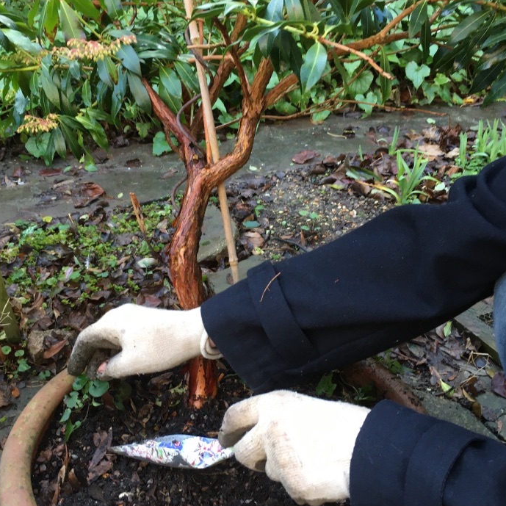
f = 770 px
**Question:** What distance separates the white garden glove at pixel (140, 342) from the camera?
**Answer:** 94.5 centimetres

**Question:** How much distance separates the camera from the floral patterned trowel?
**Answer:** 95.0 centimetres

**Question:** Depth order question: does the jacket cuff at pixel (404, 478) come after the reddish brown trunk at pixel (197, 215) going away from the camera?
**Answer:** no

